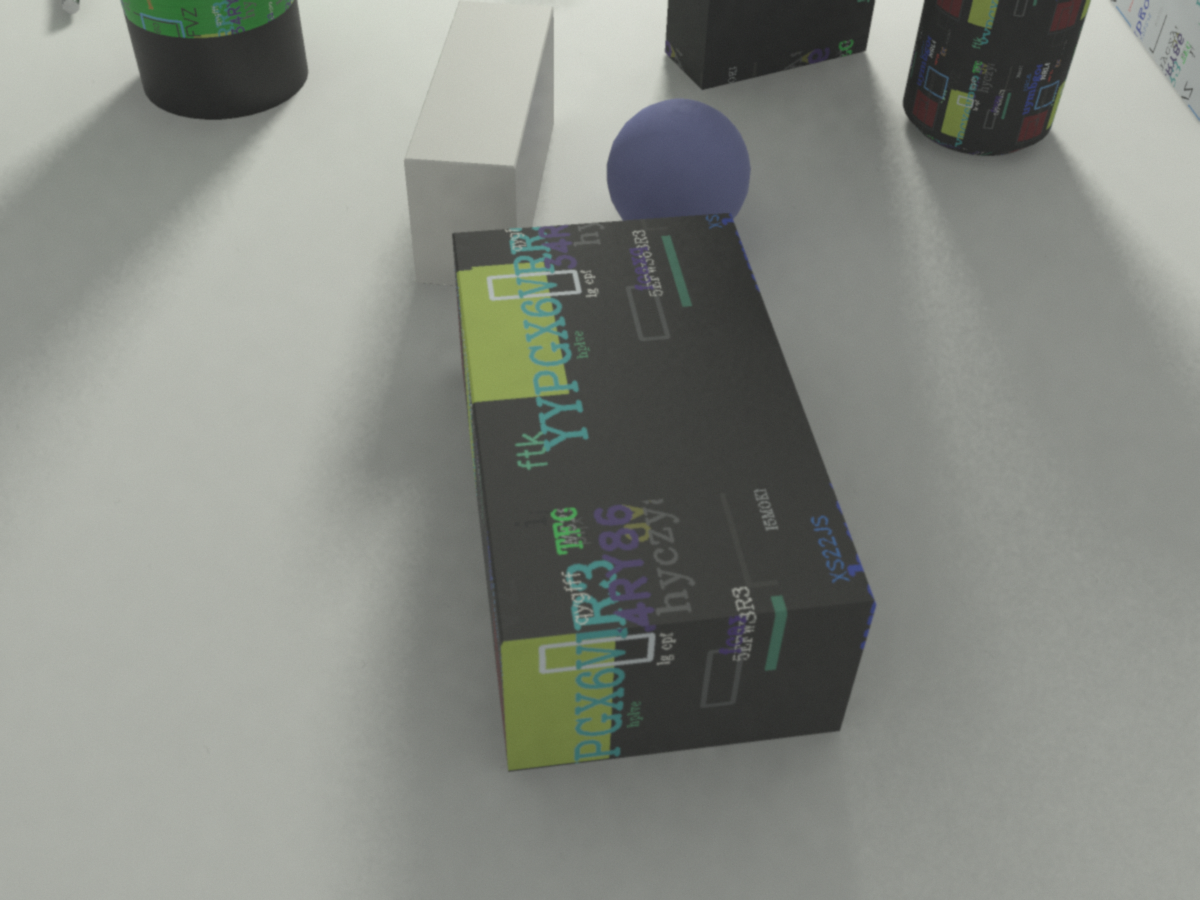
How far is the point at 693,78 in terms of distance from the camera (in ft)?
2.000

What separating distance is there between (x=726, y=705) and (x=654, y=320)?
0.396 ft

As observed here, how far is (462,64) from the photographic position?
1.668 feet

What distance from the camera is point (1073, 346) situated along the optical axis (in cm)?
48.5

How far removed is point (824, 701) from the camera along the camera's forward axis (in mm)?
354

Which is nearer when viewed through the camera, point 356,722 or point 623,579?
point 623,579

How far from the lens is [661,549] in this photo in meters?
0.334

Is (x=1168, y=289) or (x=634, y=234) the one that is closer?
(x=634, y=234)

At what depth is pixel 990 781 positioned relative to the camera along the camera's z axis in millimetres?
357

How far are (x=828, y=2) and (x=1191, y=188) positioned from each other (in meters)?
0.183

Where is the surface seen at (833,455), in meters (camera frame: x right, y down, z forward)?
(0.080, 0.002, 0.443)

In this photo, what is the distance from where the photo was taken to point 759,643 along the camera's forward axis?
328 millimetres

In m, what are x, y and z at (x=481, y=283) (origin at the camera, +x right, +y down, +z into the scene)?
(-0.037, -0.053, 0.408)

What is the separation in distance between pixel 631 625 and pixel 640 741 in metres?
0.052

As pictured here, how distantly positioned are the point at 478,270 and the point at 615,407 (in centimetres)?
7.5

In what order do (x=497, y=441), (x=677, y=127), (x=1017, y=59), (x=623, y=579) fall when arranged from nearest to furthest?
(x=623, y=579), (x=497, y=441), (x=677, y=127), (x=1017, y=59)

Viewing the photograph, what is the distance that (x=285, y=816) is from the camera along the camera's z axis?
1.133ft
